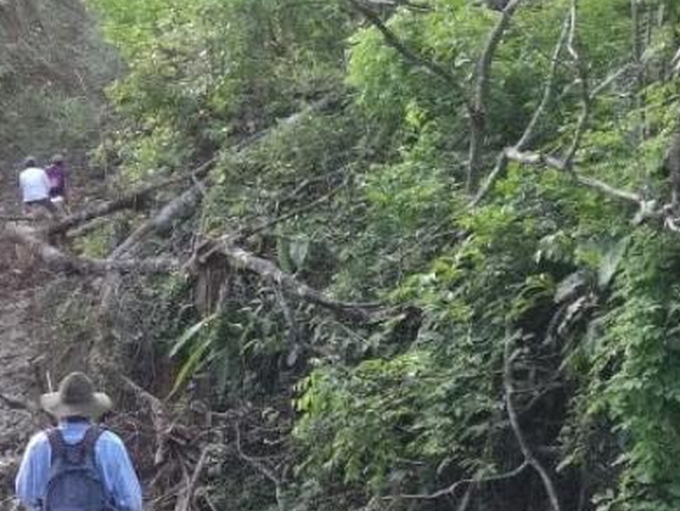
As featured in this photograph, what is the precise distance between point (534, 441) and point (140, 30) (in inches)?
315

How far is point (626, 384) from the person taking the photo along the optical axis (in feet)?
27.4

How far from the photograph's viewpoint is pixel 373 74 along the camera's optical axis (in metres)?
11.5

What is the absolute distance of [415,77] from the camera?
11.4m

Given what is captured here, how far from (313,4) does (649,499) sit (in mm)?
7196

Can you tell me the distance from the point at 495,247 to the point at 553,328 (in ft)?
2.16

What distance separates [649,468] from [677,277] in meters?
1.17

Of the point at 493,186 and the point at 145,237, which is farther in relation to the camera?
the point at 145,237

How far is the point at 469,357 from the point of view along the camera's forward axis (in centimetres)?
991

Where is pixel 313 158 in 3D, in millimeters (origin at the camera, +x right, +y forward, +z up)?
(-249, 13522, 852)

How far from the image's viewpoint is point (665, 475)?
836 centimetres

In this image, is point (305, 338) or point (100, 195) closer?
point (305, 338)

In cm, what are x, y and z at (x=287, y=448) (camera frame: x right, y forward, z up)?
(-41, 1182, -151)

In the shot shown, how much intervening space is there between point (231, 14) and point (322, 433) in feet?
17.5

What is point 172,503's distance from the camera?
12226 millimetres

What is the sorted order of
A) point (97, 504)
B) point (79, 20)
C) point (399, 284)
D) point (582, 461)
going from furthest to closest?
1. point (79, 20)
2. point (399, 284)
3. point (582, 461)
4. point (97, 504)

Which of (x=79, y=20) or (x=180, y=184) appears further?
(x=79, y=20)

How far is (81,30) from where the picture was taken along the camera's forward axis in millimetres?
30250

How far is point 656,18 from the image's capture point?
10098mm

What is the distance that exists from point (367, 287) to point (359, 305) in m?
0.31

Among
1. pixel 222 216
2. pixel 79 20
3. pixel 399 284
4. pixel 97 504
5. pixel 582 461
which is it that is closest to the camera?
pixel 97 504

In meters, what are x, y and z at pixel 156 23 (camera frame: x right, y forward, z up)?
(-1.99, 16.39, 2.51)

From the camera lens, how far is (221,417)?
1244 cm
